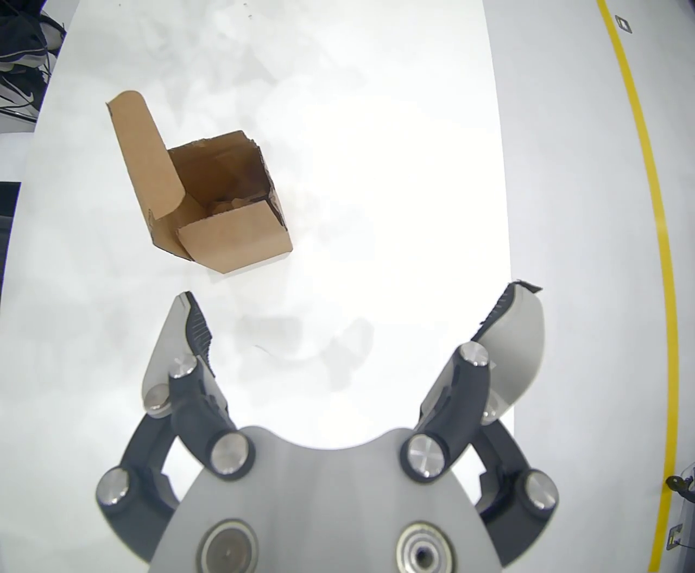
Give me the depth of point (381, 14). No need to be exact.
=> Roughly 13in
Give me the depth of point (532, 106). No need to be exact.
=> Roughly 46in
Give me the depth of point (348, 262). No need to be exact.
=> Roughly 12in
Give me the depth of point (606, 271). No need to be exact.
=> Roughly 43in
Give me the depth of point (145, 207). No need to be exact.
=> Roughly 5in
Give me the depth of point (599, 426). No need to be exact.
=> Roughly 39in
